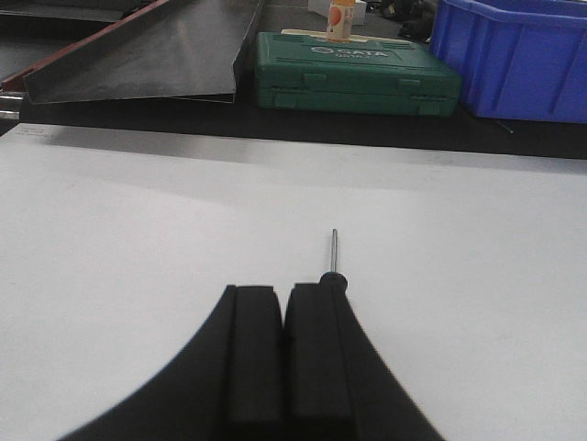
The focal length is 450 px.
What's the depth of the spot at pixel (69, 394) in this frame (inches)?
12.3 inches.

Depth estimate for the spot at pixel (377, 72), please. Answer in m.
0.728 meters.

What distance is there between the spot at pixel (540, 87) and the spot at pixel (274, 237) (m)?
0.555 meters.

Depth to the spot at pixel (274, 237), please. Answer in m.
0.495 meters.

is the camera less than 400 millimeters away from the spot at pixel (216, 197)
No.

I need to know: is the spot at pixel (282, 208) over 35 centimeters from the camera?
Yes.

